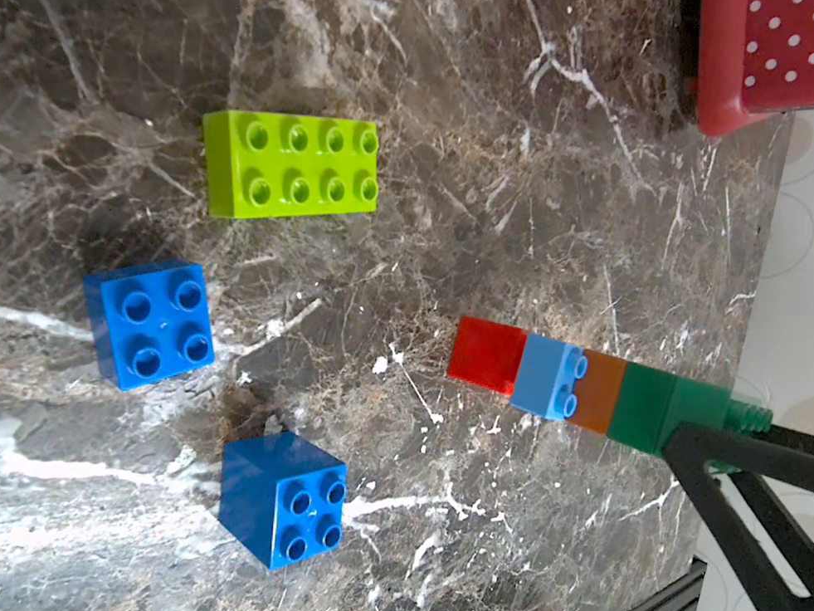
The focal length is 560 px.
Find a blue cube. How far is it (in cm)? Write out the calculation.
Location: (143, 302)
Opposite edges: (140, 266), (163, 379)
Span in the image = √((163 - 140)² + (379 - 266)²) = 115 px
Actual span ≈ 3.3 cm
Depth = focal length · actual span / span in the image = 560 · 3.3 / 115 = 16.1 cm
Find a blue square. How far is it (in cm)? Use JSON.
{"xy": [553, 361], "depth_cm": 23.8}
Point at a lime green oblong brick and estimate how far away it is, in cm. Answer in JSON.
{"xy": [287, 163], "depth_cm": 19.2}
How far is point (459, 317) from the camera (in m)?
0.30
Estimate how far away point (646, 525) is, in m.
0.56
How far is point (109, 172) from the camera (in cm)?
17.3
